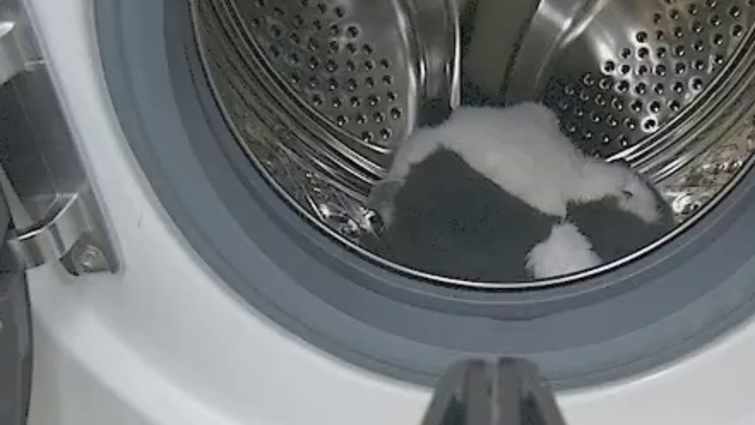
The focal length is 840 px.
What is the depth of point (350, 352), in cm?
43.8
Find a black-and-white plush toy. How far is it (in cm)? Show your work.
Location: (505, 208)
Opposite edges: (373, 201), (649, 185)
Apparent size = sqrt((649 - 373)**2 + (201 - 185)**2) = 276 px
Real size ~ 20.2 cm
Depth = focal length * real size / apparent size = 840 * 20.2 / 276 = 61.5 cm
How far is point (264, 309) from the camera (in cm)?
41.9
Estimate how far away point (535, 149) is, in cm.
59.7
